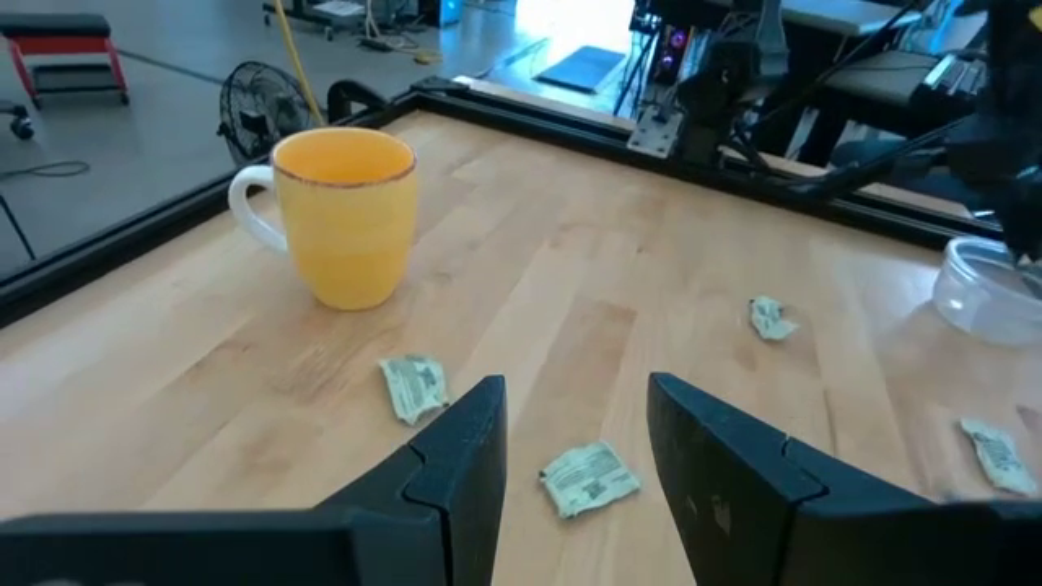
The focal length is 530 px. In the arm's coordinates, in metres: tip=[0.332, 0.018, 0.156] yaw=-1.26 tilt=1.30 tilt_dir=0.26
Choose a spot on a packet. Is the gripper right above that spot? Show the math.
Packet: pixel (588, 479)
Going straight down, the gripper lands: below the image
Offset right in the image ≈ 0.051 m
Offset up in the image ≈ 0.093 m
Image right, in the arm's axes = (cos(yaw), sin(yaw)) = (cos(-1.26), sin(-1.26)) = (0.306, -0.952)
Image up, in the arm's axes = (-sin(yaw), cos(yaw)) = (0.952, 0.306)
Move = offset right · image right + offset up · image up = 0.051 · (0.306, -0.952) + 0.093 · (0.952, 0.306) = (0.104, -0.020) m
Goal = tip + move = (0.332, 0.018) + (0.104, -0.020) = (0.436, -0.002) m
Length of the move = √(0.104² + (-0.020)²) = 0.106 m
Lined up (within 0.02 m)? 0.106 ≥ 0.02, so no
